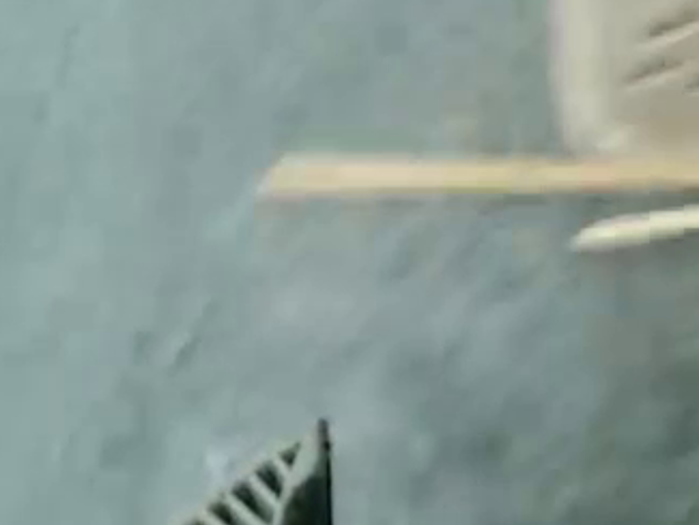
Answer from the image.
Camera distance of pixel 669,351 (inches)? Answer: 8.4in.
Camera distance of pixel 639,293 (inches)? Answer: 8.7in.
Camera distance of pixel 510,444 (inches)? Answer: 8.2in.
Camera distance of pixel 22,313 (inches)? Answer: 9.1in.
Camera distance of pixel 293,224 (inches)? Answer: 9.2in.
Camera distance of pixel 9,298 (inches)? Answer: 9.2in.
